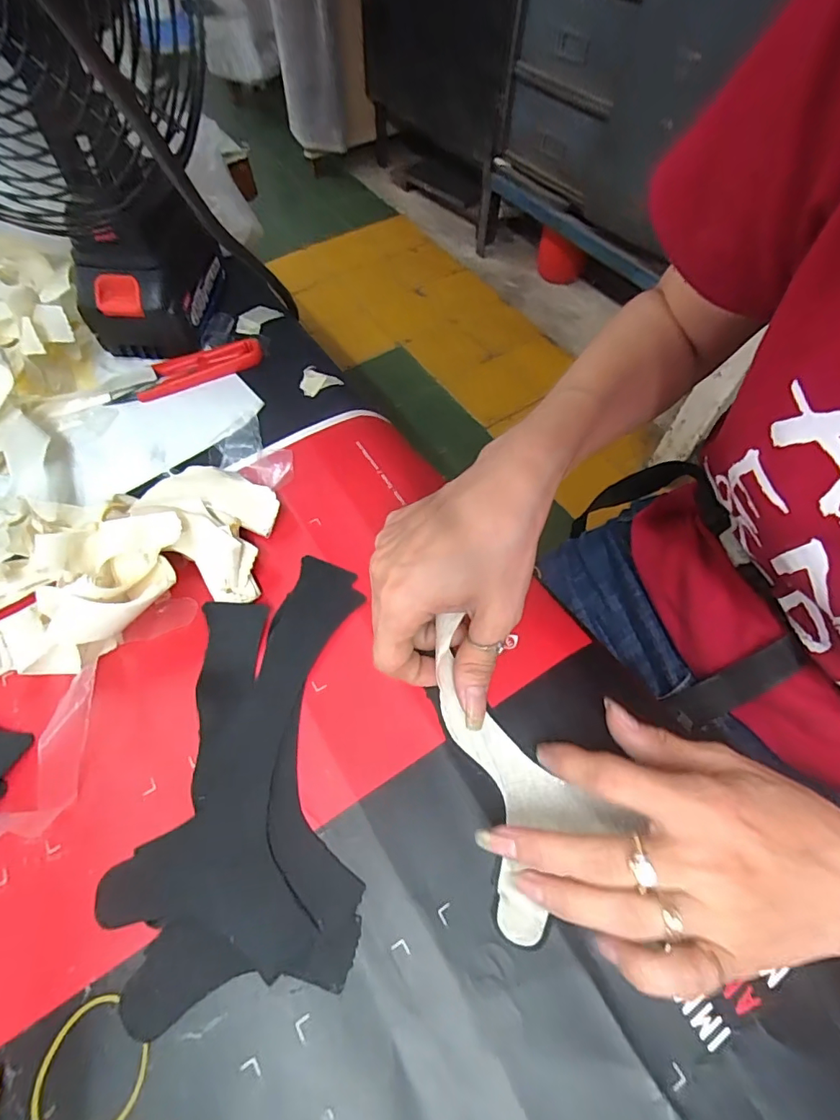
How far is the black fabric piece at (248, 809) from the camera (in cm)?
25.9
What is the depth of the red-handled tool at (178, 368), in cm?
38.6
